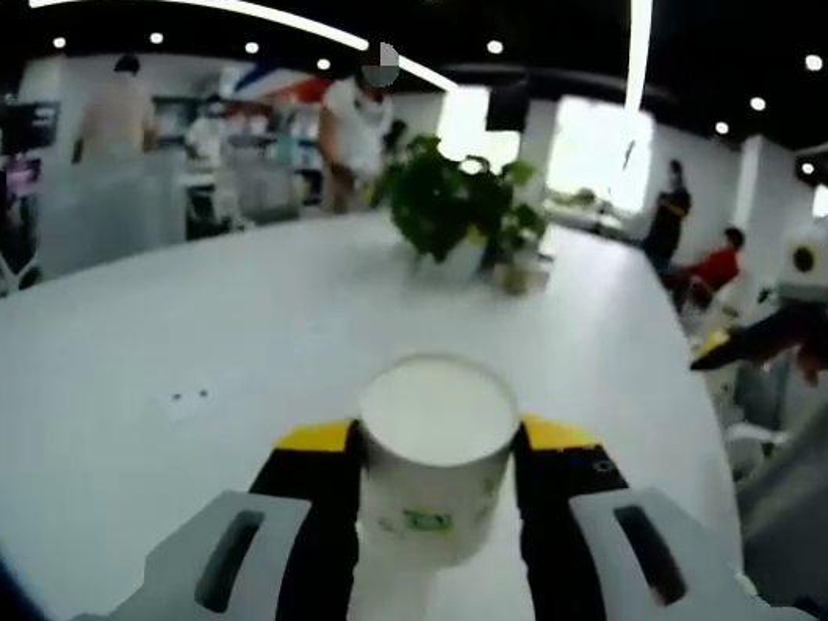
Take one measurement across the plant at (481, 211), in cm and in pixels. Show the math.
Actual size: about 36.3 cm
Opposite edges: (379, 183), (544, 229)
Size in pixels = sqrt((544 - 379)^2 + (229 - 183)^2) = 171 px
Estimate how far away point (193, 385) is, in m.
0.297
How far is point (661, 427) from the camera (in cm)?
32.4
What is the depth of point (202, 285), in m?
0.528
